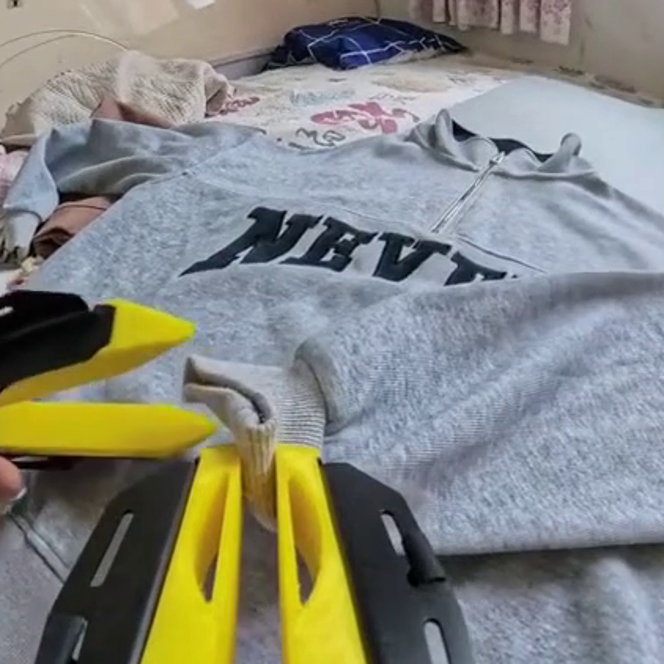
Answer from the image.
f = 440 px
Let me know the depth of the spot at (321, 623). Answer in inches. 2.5 inches.
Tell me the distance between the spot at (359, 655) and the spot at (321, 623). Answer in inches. 0.3 inches.
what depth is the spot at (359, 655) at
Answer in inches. 2.3 inches.
